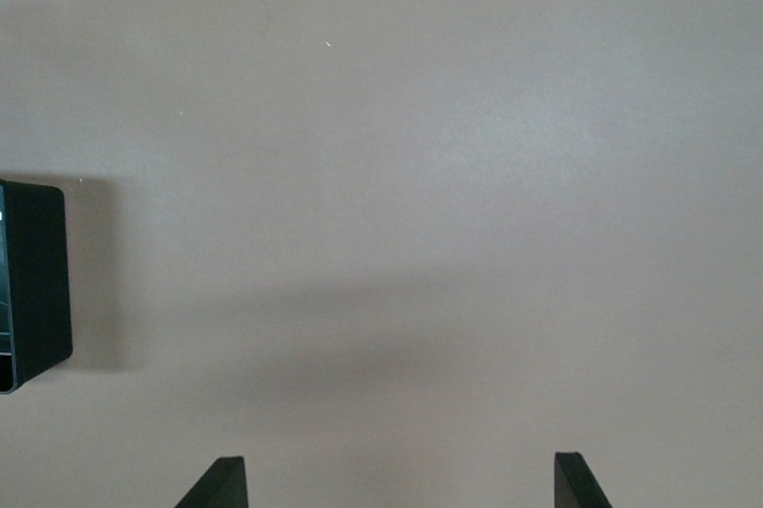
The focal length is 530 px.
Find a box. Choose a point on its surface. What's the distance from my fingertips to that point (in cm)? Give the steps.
Where the fingertips would meet: at (401, 464), depth ≈ 16.4 cm
Box: at (30, 285), depth ≈ 58.7 cm
Forward = object depth - fingertip depth = 58.7 - 16.4 = 42.3 cm
Right of the fingertips ≈ -44.9 cm
Down from the fingertips ≈ -4.6 cm
Total distance = sqrt(forward^2 + right^2 + down^2) = sqrt(42.3^2 + (-44.9)^2 + (-4.6)^2) = 61.9 cm
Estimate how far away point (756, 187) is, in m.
0.615
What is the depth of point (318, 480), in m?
0.695
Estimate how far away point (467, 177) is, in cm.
62.7
